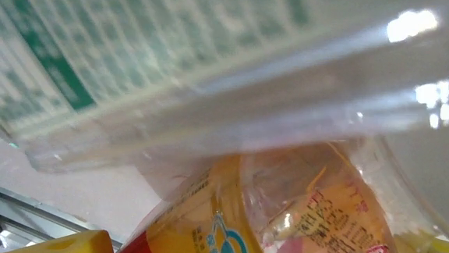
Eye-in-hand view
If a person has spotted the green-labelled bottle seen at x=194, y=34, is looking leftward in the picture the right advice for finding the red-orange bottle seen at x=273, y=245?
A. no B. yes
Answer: A
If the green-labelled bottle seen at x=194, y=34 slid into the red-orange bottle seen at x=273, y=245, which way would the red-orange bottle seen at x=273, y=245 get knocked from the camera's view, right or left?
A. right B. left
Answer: A
